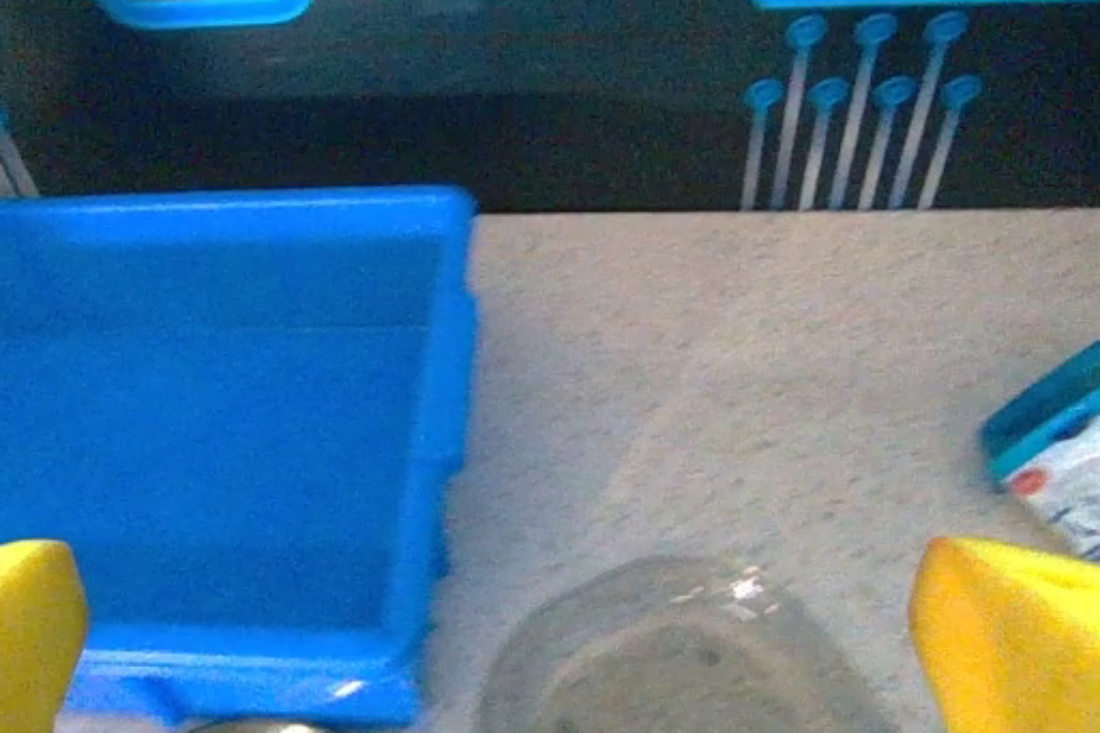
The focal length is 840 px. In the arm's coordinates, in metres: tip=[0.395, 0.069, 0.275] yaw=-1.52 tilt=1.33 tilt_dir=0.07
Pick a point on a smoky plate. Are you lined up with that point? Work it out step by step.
Smoky plate: at (685, 682)
Spot straight below the gripper: below the image
Offset right in the image ≈ 0.057 m
Offset up in the image ≈ 0.100 m
Image right, in the arm's axes = (cos(yaw), sin(yaw)) = (cos(-1.52), sin(-1.52)) = (0.051, -0.999)
Image up, in the arm's axes = (-sin(yaw), cos(yaw)) = (0.999, 0.051)
Move = offset right * image right + offset up * image up = 0.057 * (0.051, -0.999) + 0.100 * (0.999, 0.051) = (0.103, -0.052) m
Target = tip + move = (0.395, 0.069) + (0.103, -0.052) = (0.498, 0.017) m
Distance to move = sqrt(0.103^2 + (-0.052)^2) = 0.115 m
Lined up (within 0.02 m)? 0.115 >= 0.02, so no
